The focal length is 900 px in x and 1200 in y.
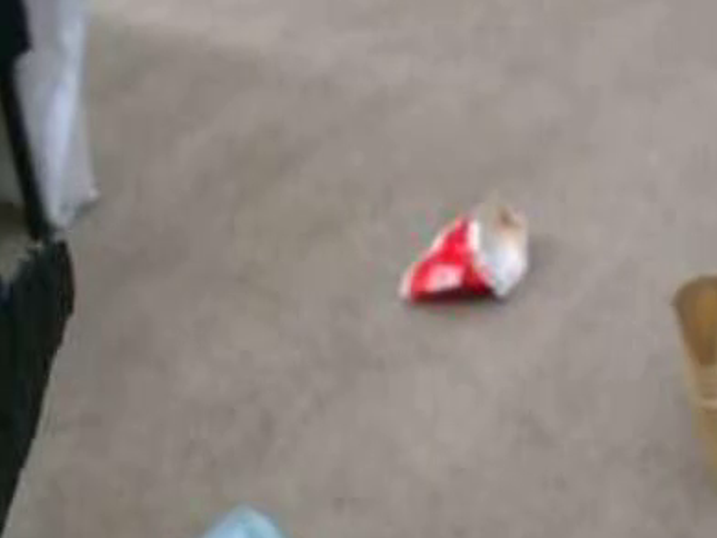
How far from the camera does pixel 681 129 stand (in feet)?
4.05

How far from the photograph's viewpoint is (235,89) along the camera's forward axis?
5.070 feet

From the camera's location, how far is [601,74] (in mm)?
1412

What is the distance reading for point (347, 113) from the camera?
4.652 feet

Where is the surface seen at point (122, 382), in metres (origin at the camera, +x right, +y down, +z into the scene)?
(-0.247, 0.090, 0.945)

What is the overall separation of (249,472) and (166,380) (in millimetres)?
163

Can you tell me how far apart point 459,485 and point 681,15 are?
104.3cm

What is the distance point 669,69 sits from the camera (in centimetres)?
139.2

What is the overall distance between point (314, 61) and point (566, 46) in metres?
0.44

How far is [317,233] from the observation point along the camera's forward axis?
1134mm

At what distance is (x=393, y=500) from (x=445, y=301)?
0.846ft

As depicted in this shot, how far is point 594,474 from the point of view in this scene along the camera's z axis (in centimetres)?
76.1

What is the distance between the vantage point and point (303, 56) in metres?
1.63

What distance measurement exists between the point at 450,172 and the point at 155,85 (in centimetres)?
63.7

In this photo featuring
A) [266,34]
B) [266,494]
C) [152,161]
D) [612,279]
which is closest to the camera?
[266,494]

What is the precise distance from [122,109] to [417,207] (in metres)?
0.64

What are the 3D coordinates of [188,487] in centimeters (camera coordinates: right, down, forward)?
(-15.3, 14.9, 81.1)

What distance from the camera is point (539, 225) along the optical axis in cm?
108.4

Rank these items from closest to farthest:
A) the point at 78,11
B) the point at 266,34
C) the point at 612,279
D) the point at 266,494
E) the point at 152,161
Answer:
the point at 266,494 < the point at 612,279 < the point at 78,11 < the point at 152,161 < the point at 266,34

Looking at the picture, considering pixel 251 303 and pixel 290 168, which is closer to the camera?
pixel 251 303

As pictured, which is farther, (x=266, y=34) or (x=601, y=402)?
(x=266, y=34)

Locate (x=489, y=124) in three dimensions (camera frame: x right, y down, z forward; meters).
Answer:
(0.193, -0.159, 1.320)

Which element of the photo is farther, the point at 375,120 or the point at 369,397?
the point at 375,120
